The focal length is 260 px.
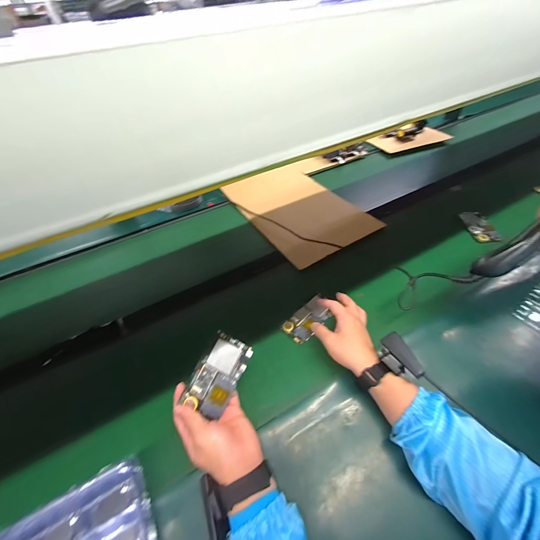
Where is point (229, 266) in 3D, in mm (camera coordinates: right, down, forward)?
(-153, -14, 968)

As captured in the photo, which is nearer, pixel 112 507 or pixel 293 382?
pixel 112 507

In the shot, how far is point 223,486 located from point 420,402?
0.928 ft

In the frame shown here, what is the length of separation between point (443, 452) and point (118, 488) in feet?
1.414

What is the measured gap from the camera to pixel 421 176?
2.940 ft

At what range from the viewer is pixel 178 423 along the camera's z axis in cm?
36.8

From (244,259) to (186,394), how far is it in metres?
0.633

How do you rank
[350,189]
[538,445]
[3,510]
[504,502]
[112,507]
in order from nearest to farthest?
[504,502]
[112,507]
[538,445]
[3,510]
[350,189]

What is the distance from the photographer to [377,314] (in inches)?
22.84

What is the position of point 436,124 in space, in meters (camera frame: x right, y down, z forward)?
(0.812, -0.707, 1.255)

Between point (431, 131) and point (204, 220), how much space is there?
1.056 metres

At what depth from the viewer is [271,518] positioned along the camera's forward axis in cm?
29.4

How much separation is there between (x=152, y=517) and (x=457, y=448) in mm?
406

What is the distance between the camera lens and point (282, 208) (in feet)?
2.606

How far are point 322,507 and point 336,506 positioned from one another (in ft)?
0.064

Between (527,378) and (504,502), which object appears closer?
(504,502)

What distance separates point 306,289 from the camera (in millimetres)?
680

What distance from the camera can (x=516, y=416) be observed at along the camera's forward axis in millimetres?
448

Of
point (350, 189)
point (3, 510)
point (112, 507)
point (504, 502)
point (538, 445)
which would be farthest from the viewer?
point (350, 189)

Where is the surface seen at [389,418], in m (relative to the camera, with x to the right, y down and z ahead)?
(0.178, 0.221, 0.384)

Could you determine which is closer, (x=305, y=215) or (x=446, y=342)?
(x=446, y=342)

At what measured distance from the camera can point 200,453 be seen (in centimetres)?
33.1

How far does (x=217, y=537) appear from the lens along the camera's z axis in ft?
1.023
